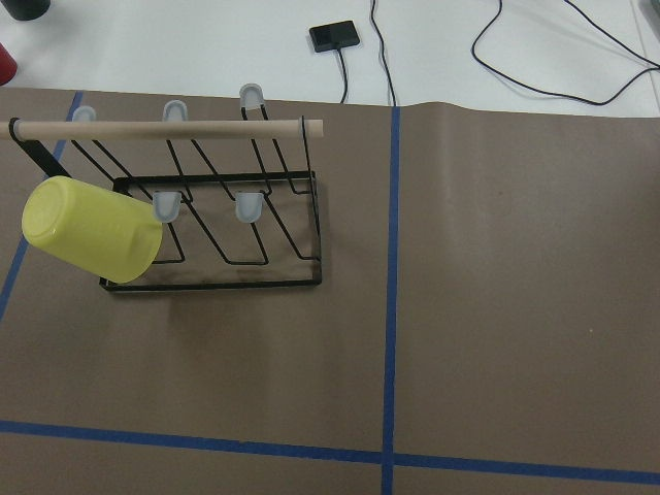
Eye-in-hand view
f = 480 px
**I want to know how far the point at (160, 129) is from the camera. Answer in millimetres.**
368 mm

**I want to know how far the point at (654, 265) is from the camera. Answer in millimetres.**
504 mm

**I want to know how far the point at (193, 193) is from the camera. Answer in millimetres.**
548 mm

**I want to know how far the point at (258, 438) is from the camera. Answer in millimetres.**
443 mm

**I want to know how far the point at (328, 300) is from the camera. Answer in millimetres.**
495 mm

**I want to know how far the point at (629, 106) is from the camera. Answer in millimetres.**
724 mm

